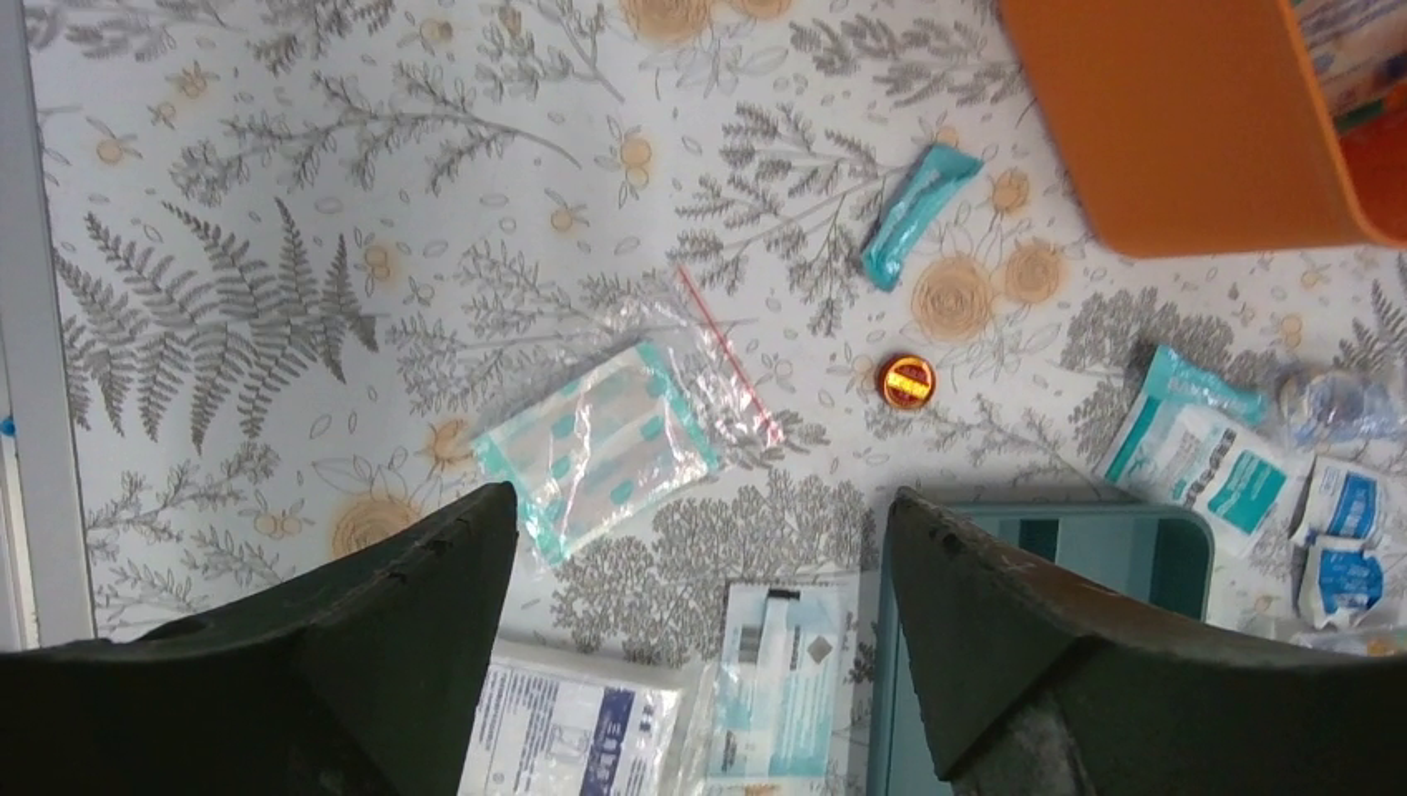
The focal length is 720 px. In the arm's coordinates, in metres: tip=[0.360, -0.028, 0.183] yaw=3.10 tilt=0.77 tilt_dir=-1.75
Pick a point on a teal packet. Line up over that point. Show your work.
Teal packet: at (944, 173)
Where the gripper would land: (652, 406)
Gap right in the picture: about 0.129 m
Gap up in the picture: about 0.102 m
Picture right, in the arm's axes = (cos(yaw), sin(yaw)) = (cos(3.10), sin(3.10)) = (-0.999, 0.042)
Picture up, in the arm's axes = (-sin(yaw), cos(yaw)) = (-0.042, -0.999)
Move = gap right * picture right + gap up * picture up = 0.129 * (-0.999, 0.042) + 0.102 * (-0.042, -0.999) = (-0.133, -0.096) m
New position = tip + move = (0.360, -0.028) + (-0.133, -0.096) = (0.227, -0.124) m
Distance to move = sqrt((-0.133)^2 + (-0.096)^2) = 0.164 m
Lined up before the move (within 0.02 m)? 0.164 >= 0.02, so no
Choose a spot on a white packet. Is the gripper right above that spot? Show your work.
White packet: at (1185, 460)
Where the gripper would land: (652, 406)
Gap right in the picture: about 0.263 m
Gap up in the picture: about -0.030 m
Picture right, in the arm's axes = (cos(yaw), sin(yaw)) = (cos(3.10), sin(3.10)) = (-0.999, 0.042)
Picture up, in the arm's axes = (-sin(yaw), cos(yaw)) = (-0.042, -0.999)
Move = gap right * picture right + gap up * picture up = 0.263 * (-0.999, 0.042) + (-0.030) * (-0.042, -0.999) = (-0.261, 0.041) m
New position = tip + move = (0.360, -0.028) + (-0.261, 0.041) = (0.099, 0.013) m
Distance to move = sqrt((-0.261)^2 + 0.041^2) = 0.264 m
Lined up (within 0.02 m)? 0.264 >= 0.02, so no
